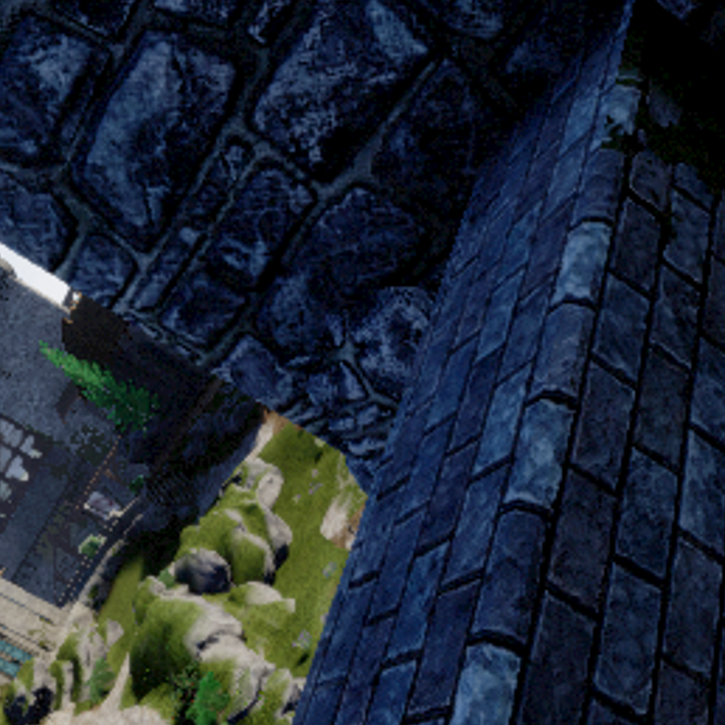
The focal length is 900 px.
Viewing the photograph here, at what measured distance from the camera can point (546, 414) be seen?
8.53ft

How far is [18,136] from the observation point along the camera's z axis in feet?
15.6

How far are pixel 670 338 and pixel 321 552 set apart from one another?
30.9 meters

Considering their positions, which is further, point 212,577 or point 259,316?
point 212,577

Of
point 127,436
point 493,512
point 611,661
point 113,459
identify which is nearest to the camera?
point 611,661

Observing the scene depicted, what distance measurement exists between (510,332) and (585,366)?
0.41 metres

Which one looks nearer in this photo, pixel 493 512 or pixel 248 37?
pixel 493 512

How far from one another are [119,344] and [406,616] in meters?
54.0

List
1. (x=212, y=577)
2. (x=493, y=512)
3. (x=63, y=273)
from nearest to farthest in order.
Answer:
1. (x=493, y=512)
2. (x=63, y=273)
3. (x=212, y=577)

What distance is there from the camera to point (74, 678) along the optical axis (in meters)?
39.6

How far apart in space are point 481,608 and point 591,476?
1.71ft

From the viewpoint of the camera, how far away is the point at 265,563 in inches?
1370

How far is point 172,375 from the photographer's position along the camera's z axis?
181ft

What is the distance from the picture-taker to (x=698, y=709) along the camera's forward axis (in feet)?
7.73

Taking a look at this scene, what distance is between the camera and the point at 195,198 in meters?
4.86

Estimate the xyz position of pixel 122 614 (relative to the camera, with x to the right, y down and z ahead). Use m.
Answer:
(-13.52, 14.18, 47.72)

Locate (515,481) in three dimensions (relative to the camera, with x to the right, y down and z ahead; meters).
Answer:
(0.39, 0.33, 2.48)

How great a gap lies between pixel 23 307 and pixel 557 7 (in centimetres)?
7117

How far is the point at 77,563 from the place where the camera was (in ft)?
236

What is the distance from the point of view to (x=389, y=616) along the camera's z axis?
103 inches

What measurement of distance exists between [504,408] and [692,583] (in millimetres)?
697

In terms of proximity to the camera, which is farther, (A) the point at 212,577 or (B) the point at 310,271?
(A) the point at 212,577

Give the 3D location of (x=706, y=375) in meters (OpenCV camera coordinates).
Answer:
(1.04, 0.06, 3.03)
